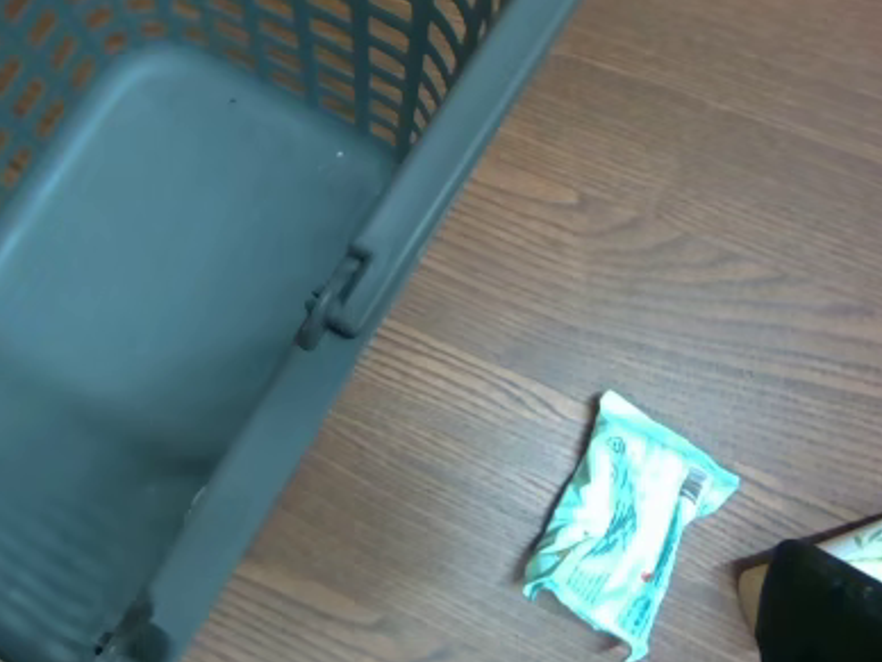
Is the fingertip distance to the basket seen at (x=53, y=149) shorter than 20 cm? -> No
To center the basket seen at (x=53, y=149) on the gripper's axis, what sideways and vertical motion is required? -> 19.4 cm left; 3.5 cm down
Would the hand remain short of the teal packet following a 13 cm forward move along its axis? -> Yes
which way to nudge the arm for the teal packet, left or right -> Right
